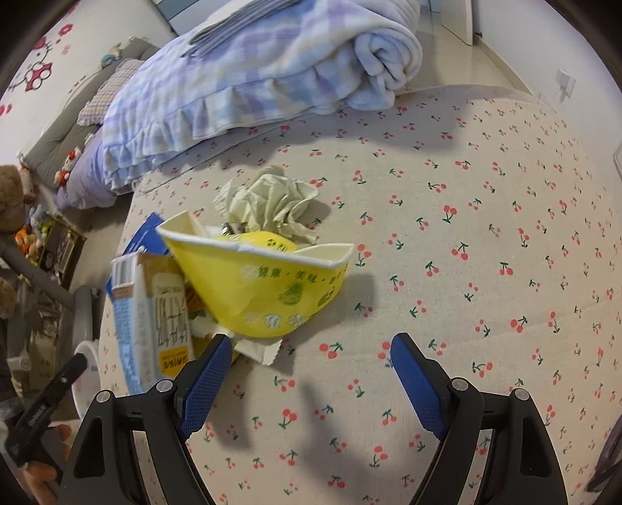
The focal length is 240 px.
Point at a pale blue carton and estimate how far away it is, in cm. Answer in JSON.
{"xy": [152, 323], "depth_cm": 11.9}
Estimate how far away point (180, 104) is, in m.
0.219
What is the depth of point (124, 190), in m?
0.449
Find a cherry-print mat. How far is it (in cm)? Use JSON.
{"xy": [486, 218], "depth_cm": 16.4}
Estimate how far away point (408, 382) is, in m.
0.090
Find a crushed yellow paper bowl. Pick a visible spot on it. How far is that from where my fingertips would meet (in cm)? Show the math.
Where the fingertips would meet: at (315, 339), depth ≈ 12.9 cm
Crushed yellow paper bowl: at (268, 288), depth ≈ 13.9 cm
Ahead = object depth - fingertip depth = 13.9 - 12.9 = 1.0 cm
Right of the fingertips ≈ -2.7 cm
Down from the fingertips ≈ -2.8 cm
Distance = √(ahead² + right² + down²) = √(1.0² + (-2.7)² + (-2.8)²) = 4.0 cm
